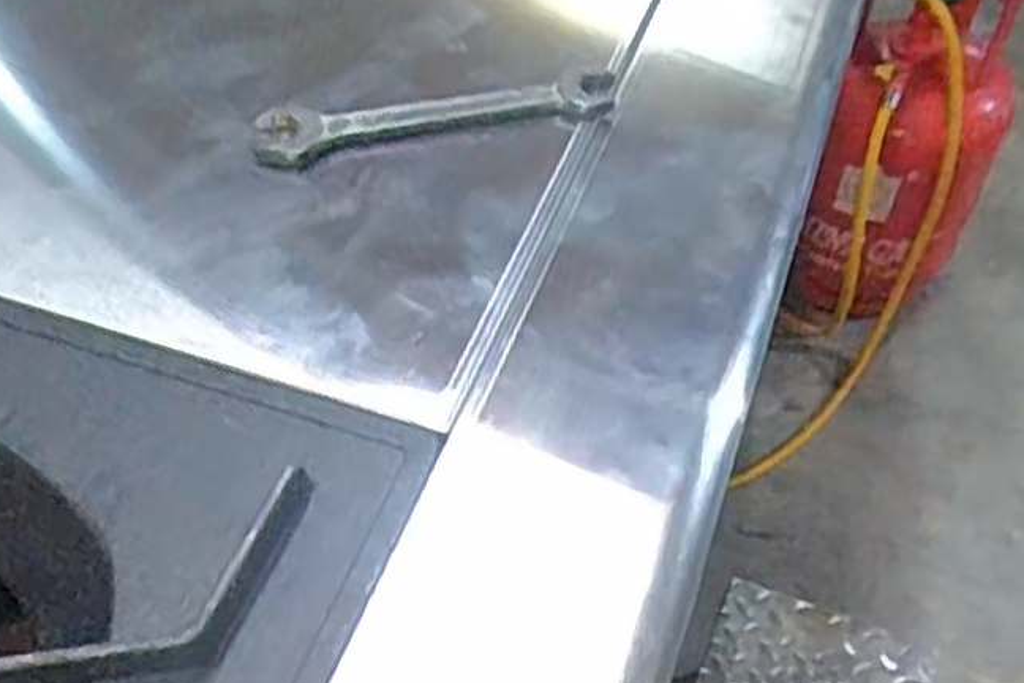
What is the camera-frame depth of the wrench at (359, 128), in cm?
35.7
